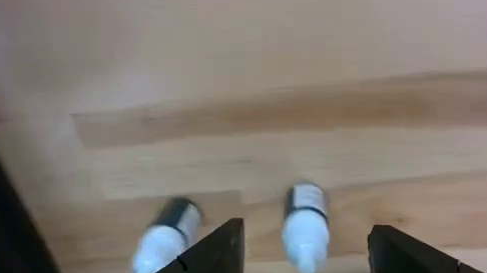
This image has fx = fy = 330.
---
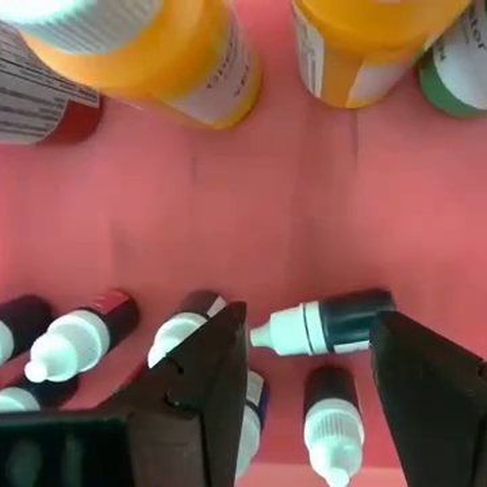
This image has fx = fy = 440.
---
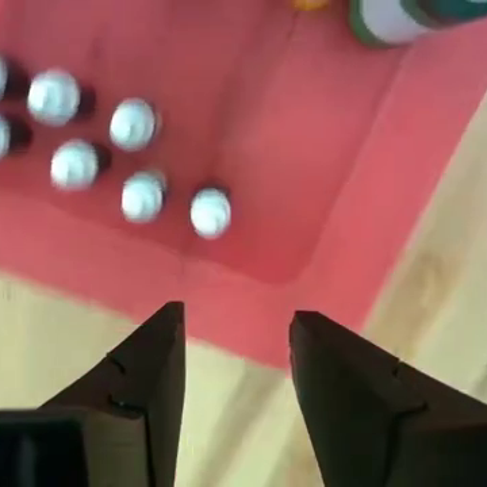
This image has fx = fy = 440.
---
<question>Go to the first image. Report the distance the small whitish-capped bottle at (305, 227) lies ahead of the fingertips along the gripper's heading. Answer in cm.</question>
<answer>1.3 cm.</answer>
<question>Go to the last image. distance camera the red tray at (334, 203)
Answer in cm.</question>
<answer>22.5 cm.</answer>
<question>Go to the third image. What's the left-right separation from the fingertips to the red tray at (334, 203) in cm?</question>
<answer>Right 5.7 cm.</answer>
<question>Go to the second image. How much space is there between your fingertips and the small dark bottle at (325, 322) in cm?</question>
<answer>2.7 cm.</answer>
